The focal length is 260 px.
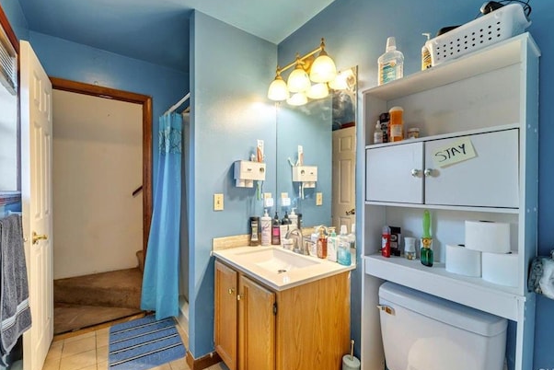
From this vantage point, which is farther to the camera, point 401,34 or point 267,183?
point 267,183

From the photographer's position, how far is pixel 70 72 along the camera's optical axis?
2.18m

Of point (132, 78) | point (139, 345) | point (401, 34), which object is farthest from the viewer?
point (132, 78)

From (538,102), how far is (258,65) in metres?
1.69

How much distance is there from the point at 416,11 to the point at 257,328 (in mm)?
1769

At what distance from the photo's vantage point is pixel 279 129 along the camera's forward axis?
6.96 ft

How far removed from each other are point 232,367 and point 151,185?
70.7 inches

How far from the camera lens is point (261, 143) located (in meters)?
2.04

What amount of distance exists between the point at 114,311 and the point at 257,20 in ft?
9.43

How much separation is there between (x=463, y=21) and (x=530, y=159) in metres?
0.67

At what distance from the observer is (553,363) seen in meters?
0.90

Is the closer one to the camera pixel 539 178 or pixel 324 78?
pixel 539 178

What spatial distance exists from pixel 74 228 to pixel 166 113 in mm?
1889

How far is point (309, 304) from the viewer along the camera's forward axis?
1.31 metres

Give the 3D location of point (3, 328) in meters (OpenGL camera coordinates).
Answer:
(-1.18, -0.62, -1.11)

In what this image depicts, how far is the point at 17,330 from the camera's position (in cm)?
120

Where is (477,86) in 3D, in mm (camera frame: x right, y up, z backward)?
(812, 401, -1063)

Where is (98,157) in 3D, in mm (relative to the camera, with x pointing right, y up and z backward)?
(-2176, 330, -3172)

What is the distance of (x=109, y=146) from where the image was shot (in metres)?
3.24

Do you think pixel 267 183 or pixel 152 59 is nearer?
pixel 267 183

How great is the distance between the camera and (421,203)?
1067 mm

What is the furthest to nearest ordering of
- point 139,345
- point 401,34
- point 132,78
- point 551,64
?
point 132,78 → point 139,345 → point 401,34 → point 551,64

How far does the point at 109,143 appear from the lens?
324 centimetres
